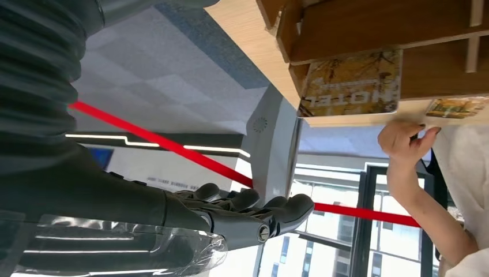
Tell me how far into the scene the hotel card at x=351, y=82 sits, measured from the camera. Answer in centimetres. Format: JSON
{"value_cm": 14.0}
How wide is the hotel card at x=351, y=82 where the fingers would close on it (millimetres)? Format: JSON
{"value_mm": 54}
